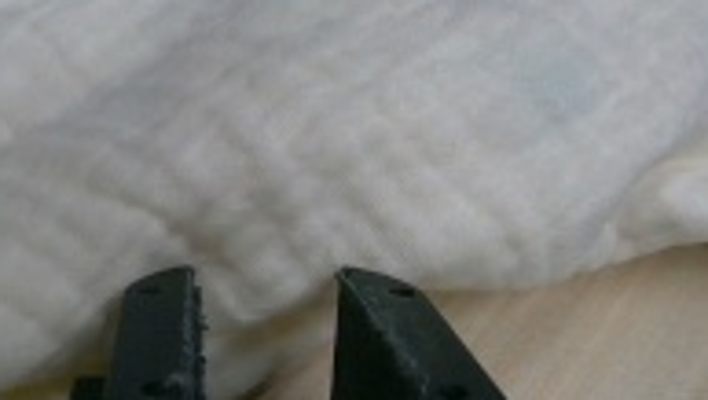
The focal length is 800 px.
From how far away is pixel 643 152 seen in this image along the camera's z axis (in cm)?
13.9

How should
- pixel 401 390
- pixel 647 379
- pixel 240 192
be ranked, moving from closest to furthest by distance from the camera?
pixel 401 390
pixel 240 192
pixel 647 379

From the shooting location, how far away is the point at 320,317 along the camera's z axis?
0.355ft

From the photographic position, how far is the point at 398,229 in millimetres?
108

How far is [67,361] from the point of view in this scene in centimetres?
8.9

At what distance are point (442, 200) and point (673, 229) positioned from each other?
0.158ft

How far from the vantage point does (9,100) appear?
108 millimetres

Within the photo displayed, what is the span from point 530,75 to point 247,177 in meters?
0.052

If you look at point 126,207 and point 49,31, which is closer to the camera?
point 126,207

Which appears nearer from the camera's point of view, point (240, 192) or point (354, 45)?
point (240, 192)

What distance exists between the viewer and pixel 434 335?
0.280 feet

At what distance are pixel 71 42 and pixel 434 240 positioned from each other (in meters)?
0.062

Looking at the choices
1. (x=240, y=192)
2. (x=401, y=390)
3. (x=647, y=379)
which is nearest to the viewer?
(x=401, y=390)

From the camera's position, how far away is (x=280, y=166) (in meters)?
0.102

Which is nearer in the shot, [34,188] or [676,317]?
[34,188]

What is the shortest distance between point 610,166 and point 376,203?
44mm

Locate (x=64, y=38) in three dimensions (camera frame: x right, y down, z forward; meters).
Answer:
(-0.044, -0.025, 0.120)

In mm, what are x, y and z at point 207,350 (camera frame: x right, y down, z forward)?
(-19, 19, 98)

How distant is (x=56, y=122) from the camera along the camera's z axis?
10.6 cm

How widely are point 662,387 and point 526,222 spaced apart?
31 mm

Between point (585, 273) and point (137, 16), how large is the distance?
82 mm

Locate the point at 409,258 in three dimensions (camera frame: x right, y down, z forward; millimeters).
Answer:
(7, 8, 109)

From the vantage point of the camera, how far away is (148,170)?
0.097m
